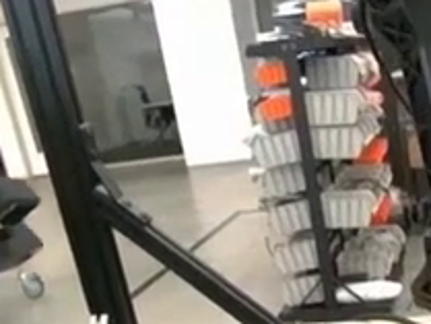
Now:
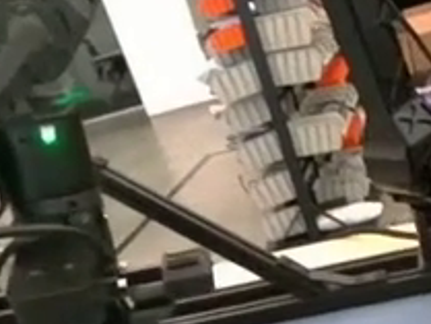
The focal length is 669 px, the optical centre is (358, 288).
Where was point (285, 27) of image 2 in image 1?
[333, 105]
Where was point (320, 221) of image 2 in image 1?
[339, 294]
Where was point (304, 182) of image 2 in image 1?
[328, 253]
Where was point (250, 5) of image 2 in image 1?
[302, 80]
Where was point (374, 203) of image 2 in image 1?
[394, 283]
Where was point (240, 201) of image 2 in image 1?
[263, 262]
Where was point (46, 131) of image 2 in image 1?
moved
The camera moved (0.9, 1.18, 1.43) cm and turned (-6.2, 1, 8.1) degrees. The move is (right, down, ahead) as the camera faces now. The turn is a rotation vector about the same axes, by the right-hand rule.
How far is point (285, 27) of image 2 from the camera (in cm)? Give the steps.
Same point in image 1: (333, 105)
Lens distortion: small
With the camera's turn undone = (333, 105) rotated by (6.2, -1, -8.1) degrees = (288, 31)
Parallax in y = 31 - 27 = 4 px, too small to triangulate
Depth ~ 254.8 cm
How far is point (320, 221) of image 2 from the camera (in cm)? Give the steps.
Same point in image 1: (339, 294)
Lens distortion: small
With the camera's turn undone = (339, 294) rotated by (6.2, -1, -8.1) degrees = (323, 225)
Parallax in y = 225 - 221 = 4 px, too small to triangulate
Depth ~ 294.2 cm
